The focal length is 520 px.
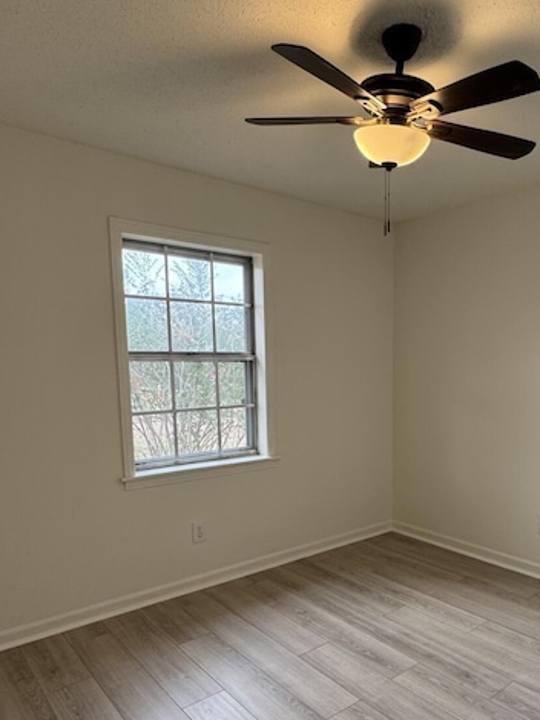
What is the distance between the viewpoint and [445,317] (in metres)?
3.75

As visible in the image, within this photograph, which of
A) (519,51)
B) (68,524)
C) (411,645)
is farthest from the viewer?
(68,524)

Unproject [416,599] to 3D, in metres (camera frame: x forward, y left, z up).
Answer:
(2.82, -0.88, -1.44)

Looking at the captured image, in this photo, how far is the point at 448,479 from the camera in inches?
144

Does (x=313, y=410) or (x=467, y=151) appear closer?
(x=467, y=151)

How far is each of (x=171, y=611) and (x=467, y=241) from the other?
3.06 metres

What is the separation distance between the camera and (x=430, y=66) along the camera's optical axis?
205 centimetres

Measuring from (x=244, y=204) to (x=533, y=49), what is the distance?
1918 mm

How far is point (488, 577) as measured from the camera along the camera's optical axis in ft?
10.0

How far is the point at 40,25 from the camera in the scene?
2.03 m

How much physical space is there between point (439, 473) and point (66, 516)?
2.53m

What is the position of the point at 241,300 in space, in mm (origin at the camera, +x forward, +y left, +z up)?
(3552, 152, 350)

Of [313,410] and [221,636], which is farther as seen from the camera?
[313,410]

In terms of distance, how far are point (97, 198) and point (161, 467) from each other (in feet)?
4.91

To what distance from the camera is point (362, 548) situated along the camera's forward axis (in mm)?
3730

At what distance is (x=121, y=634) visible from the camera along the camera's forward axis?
2.67 metres

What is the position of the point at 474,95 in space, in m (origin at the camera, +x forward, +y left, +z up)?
(1.60, -0.62, 0.77)

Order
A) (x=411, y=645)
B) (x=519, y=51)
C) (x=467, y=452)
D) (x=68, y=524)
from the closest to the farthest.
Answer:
(x=519, y=51)
(x=411, y=645)
(x=68, y=524)
(x=467, y=452)

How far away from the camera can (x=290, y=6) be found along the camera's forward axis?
5.94ft

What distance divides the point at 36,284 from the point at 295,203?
1.72 meters

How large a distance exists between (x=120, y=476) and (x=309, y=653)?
1.42 metres

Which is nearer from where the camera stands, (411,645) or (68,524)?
(411,645)

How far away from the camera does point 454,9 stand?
5.69 feet
